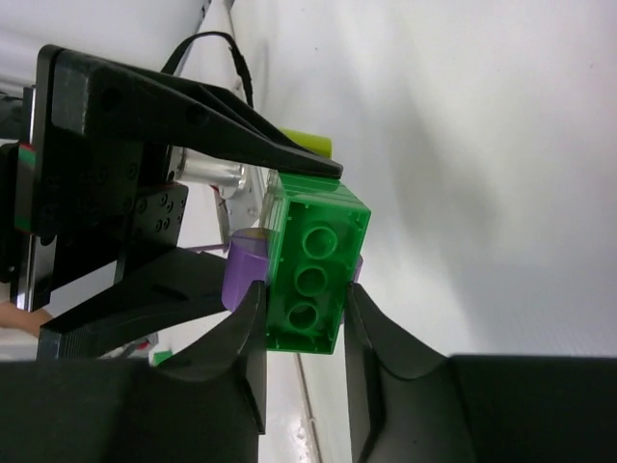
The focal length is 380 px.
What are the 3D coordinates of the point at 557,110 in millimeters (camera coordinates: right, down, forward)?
(129, -67, 200)

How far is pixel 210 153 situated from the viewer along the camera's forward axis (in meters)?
0.151

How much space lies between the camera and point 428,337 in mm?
262

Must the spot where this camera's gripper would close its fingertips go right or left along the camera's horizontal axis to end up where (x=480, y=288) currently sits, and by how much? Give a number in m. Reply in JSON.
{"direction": "right", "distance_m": 0.104}

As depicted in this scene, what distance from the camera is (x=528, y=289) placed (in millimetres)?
209

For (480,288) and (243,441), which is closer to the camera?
(243,441)

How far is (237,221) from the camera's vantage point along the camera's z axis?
482 millimetres

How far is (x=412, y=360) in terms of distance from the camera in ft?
0.243

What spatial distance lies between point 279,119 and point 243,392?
405 mm

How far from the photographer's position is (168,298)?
0.172 meters

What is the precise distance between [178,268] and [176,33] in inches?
26.31

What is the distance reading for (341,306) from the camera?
14.9 cm

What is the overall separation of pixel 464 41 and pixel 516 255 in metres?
0.143

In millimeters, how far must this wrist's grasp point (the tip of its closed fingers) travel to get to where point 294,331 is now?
17

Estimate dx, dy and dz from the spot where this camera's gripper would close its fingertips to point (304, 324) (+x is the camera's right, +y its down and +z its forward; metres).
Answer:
(-0.002, 0.013, 0.001)

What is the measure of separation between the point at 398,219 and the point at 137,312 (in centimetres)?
19.4

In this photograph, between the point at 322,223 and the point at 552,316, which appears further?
the point at 552,316

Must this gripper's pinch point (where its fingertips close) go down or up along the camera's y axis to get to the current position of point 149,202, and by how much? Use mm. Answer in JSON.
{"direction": "up", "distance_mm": 38}

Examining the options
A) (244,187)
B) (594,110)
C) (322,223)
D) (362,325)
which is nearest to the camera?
(362,325)

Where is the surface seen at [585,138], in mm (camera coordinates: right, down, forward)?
(136, -49, 189)

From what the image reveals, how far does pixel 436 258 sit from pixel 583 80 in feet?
0.421

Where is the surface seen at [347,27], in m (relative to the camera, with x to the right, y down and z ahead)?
(0.029, -0.191, 0.344)

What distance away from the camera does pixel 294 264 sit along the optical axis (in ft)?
0.465

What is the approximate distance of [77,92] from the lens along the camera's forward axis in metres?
0.108

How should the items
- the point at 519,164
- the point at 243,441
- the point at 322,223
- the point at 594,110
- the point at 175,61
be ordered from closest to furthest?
the point at 243,441 → the point at 322,223 → the point at 594,110 → the point at 519,164 → the point at 175,61

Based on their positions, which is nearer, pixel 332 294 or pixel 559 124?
pixel 332 294

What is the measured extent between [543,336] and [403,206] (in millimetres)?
125
